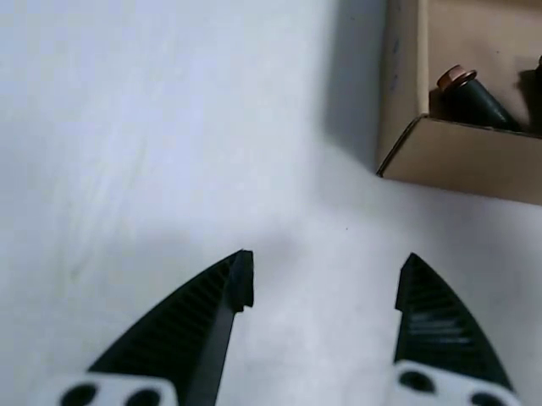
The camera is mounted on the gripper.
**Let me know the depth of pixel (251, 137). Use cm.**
19.8

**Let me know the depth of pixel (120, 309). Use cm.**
16.0

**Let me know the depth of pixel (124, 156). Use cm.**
18.9

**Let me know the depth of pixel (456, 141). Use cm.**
14.9

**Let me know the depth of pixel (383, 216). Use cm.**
18.3

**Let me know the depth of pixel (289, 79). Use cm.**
21.5

